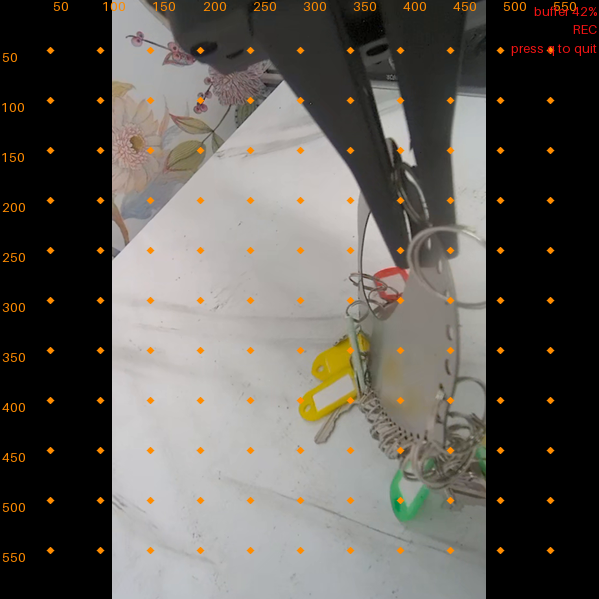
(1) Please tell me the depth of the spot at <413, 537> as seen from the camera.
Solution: Approximately 8.9 inches.
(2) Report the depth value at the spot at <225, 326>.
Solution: Approximately 15.6 inches.
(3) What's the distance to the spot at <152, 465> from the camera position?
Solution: Approximately 13.9 inches.
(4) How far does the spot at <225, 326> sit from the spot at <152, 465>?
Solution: Approximately 5.0 inches.
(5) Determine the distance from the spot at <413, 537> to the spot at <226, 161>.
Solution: Approximately 19.3 inches.
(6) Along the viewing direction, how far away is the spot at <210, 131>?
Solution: Approximately 26.8 inches.
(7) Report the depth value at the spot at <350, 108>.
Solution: Approximately 4.4 inches.
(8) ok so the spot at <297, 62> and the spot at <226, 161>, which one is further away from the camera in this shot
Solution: The spot at <226, 161>.
